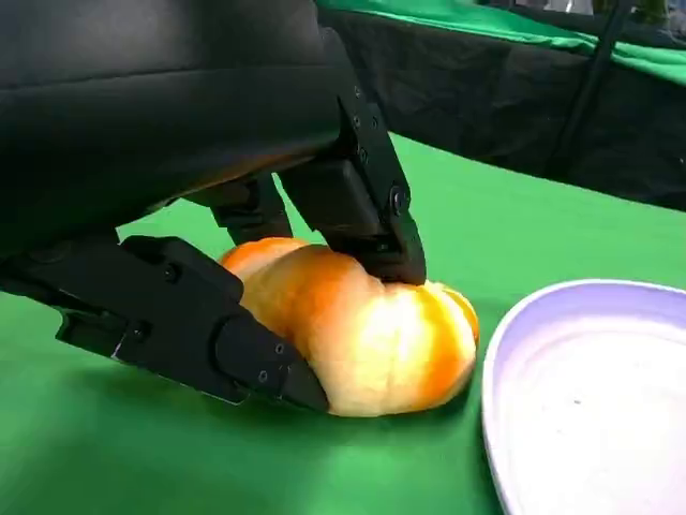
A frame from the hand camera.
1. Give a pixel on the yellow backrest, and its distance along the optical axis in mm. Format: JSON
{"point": null, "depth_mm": null}
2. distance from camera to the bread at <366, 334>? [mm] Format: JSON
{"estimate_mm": 123}
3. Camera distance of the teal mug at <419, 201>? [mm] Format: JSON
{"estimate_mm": null}
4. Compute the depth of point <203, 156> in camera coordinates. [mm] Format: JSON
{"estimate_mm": 65}
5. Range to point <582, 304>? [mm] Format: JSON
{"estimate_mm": 196}
